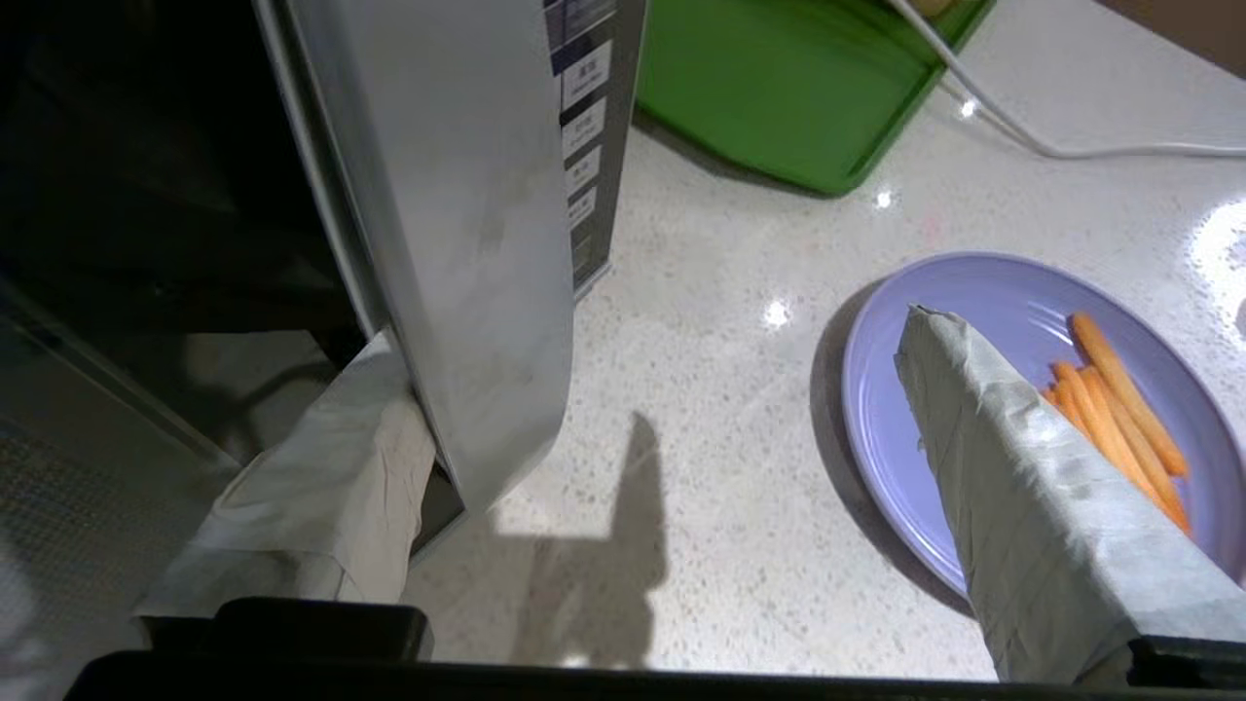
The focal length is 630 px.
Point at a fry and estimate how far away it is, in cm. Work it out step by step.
Location: (1101, 353)
Opposite edges: (1075, 315), (1181, 475)
Size in pixels = √((1181 − 1075)² + (475 − 315)²) = 192 px
Real size ≈ 9.5 cm
Distance from the camera = focal length × real size ÷ size in pixels = 630 × 9.5 ÷ 192 = 31.2 cm
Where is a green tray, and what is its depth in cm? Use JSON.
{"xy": [789, 81], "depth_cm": 44.0}
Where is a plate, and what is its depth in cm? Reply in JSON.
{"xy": [1014, 295], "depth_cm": 35.5}
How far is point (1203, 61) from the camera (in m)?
0.53
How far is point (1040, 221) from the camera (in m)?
0.41
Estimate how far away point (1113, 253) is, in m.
0.40
